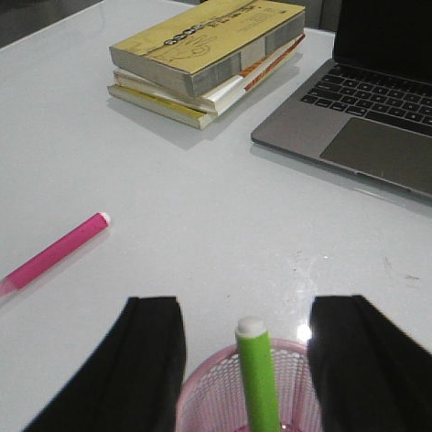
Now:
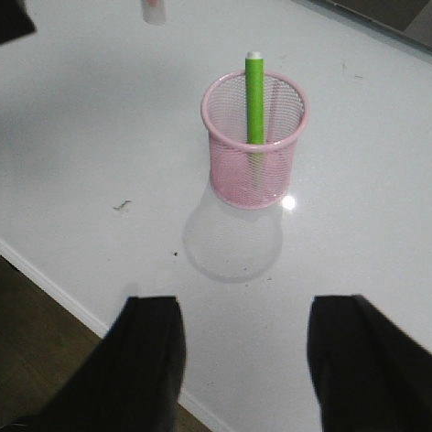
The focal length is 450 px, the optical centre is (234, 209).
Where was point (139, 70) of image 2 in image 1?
[91, 297]
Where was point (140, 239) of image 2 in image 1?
out of view
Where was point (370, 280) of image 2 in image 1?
out of view
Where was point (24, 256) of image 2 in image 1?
out of view
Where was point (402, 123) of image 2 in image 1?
out of view
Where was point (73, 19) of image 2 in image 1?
[8, 225]
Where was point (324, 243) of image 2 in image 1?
out of view
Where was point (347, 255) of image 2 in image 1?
out of view
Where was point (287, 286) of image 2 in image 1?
out of view
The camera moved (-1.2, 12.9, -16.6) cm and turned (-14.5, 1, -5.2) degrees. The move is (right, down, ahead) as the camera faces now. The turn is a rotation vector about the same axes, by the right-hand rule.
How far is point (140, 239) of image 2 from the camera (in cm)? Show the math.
Match in image 1: out of view, so can't triangulate
Estimated depth ≈ 41.6 cm
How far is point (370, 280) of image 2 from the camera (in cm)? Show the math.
Match in image 1: out of view, so can't triangulate
Estimated depth ≈ 39.9 cm
